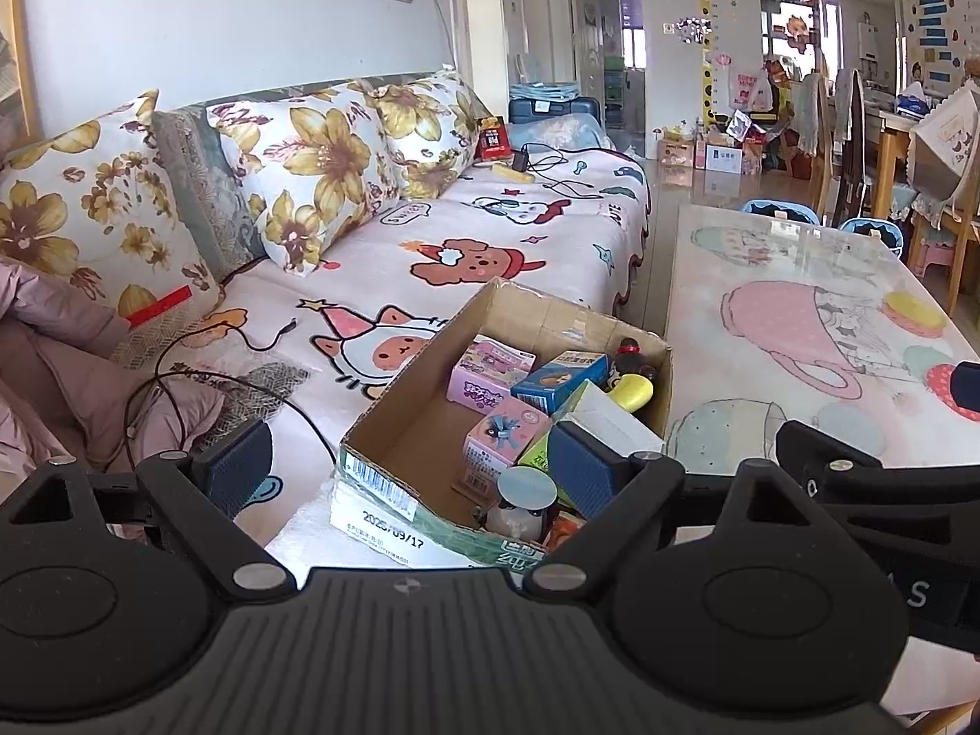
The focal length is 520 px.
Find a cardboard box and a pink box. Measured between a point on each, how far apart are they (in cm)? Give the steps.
Cardboard box: at (400, 456), depth ≈ 36.1 cm
Pink box: at (484, 376), depth ≈ 37.9 cm
Difference across the image ≈ 8.4 cm
Depth difference = 37.9 − 36.1 = 1.8 cm
Distance = √(difference across the image² + depth difference²) = √(8.4² + 1.8²) = 8.6 cm
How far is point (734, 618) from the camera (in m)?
0.045
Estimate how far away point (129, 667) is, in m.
0.040
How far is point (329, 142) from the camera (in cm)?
98.7
